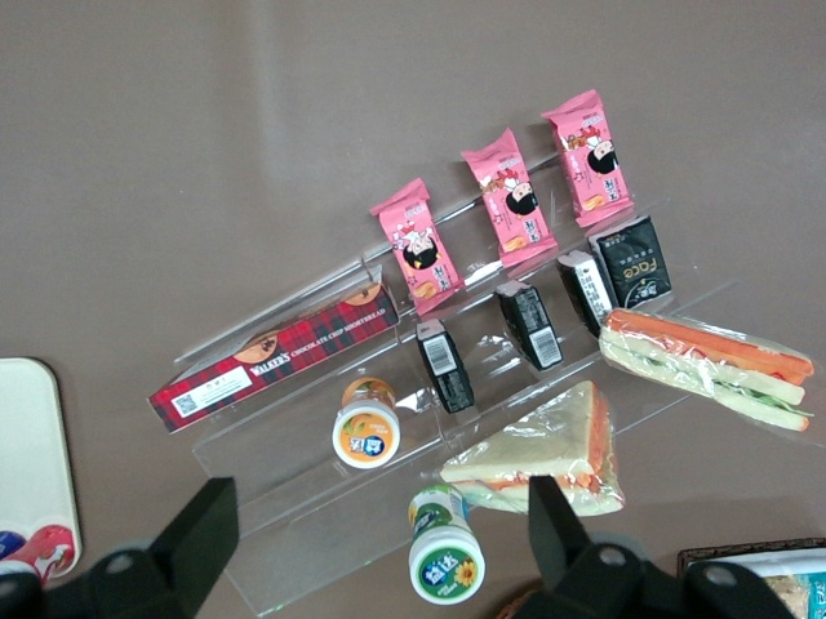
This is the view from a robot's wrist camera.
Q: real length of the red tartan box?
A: Approximately 0.237 metres.
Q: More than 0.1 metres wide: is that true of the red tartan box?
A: no
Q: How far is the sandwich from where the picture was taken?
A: I'd say 0.361 metres.
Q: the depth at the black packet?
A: It's 0.442 metres away.
